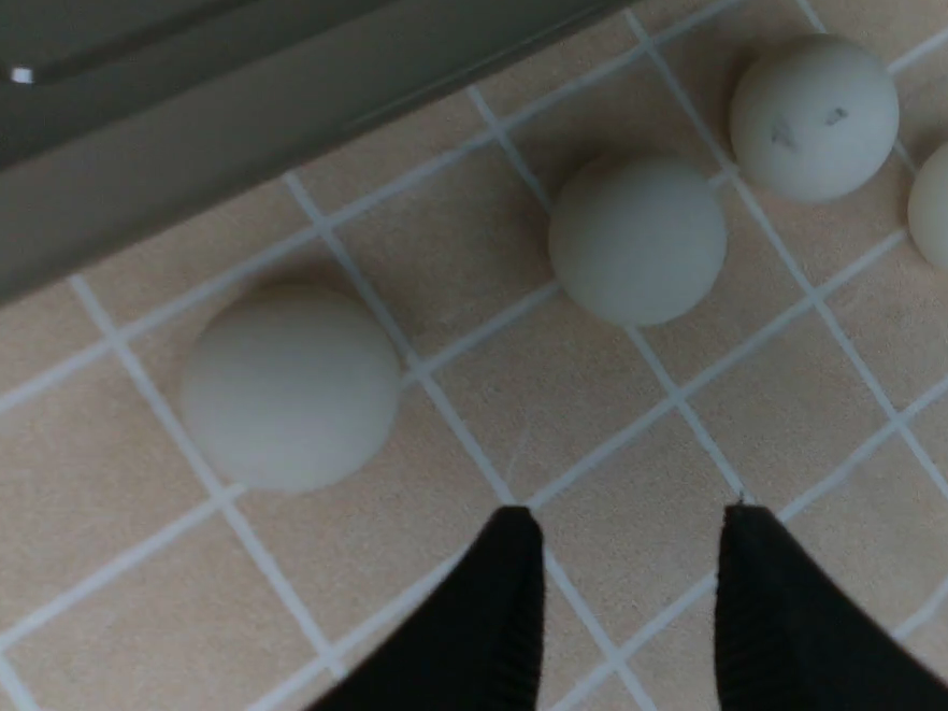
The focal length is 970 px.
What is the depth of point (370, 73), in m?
0.14
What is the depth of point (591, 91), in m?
0.25
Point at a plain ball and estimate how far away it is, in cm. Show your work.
Location: (292, 365)
Endpoints: (182, 389), (399, 389)
Span in the image = 399 - 182 = 217 px
True span ≈ 4.0 cm
Depth = focal length · true span / span in the image = 970 · 4.0 / 217 = 17.9 cm
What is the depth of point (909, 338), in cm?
26.3
